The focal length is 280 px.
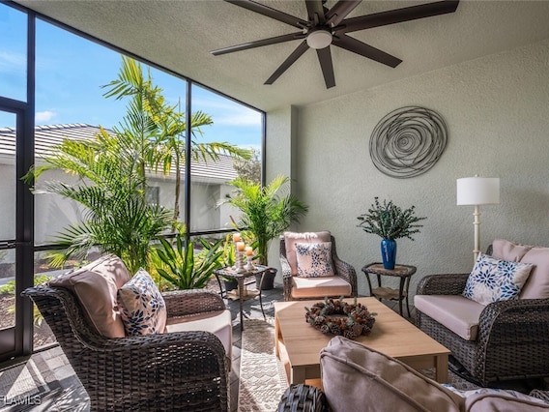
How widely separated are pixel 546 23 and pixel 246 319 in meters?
4.07

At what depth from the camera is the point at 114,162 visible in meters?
2.53

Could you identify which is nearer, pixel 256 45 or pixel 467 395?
pixel 467 395

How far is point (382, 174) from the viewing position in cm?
383

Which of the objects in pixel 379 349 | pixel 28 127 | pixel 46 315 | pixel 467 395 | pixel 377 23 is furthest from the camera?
pixel 28 127

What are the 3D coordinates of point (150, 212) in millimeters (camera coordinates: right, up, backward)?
(-1144, -58, -2660)

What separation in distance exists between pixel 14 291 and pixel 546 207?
4.96 metres

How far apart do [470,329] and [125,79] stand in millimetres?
3645

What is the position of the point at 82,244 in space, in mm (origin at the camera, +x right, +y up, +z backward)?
(-1597, -318, -2422)

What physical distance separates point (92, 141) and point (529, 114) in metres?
4.37

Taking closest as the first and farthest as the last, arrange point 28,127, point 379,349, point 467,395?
point 467,395 → point 379,349 → point 28,127

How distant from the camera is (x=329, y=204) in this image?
432cm

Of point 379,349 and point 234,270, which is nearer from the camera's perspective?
point 379,349

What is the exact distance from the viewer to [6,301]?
2.36m

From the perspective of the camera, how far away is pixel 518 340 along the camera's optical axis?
70.9 inches

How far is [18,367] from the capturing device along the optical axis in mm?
2231

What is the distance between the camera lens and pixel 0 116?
2.31m

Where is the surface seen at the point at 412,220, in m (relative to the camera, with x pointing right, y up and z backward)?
(1.52, -0.15, -3.07)

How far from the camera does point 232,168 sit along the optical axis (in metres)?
4.40

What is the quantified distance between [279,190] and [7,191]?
10.5 feet

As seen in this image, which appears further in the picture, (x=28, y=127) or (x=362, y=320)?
(x=28, y=127)

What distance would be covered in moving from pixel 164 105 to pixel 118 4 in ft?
3.00

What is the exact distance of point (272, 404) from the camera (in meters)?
1.77
